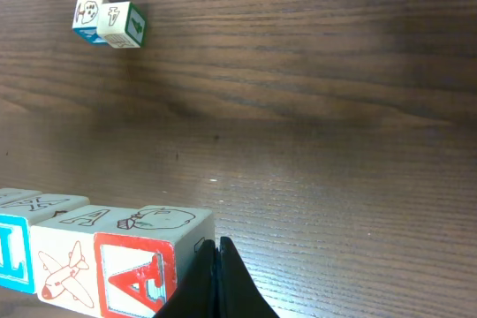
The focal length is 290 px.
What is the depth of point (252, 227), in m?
0.217
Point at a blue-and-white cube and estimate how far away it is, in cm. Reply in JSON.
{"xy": [86, 14], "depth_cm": 25.6}
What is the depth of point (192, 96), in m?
0.247
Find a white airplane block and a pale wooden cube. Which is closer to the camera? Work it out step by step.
White airplane block: pixel (147, 246), depth ≈ 8.2 cm
Pale wooden cube: pixel (121, 23), depth ≈ 24.3 cm
Comparison: 8.2 < 24.3
Closer: white airplane block
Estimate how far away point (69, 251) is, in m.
0.094
